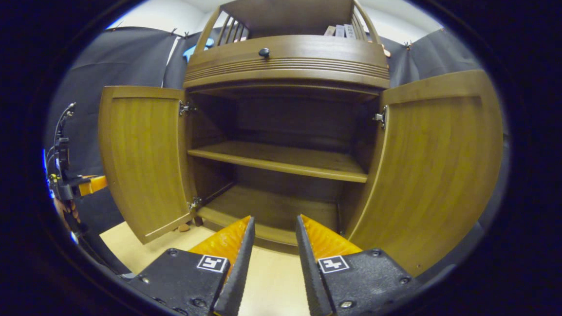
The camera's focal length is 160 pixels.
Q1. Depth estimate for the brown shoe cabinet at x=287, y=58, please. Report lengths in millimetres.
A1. around 265 millimetres

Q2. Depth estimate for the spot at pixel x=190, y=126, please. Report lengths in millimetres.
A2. around 422 millimetres

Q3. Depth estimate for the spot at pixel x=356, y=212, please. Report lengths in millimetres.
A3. around 360 millimetres

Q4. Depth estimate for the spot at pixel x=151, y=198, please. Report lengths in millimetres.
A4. around 321 millimetres

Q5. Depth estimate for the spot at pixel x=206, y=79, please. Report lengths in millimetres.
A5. around 314 millimetres

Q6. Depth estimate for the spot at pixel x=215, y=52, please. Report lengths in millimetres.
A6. around 297 millimetres

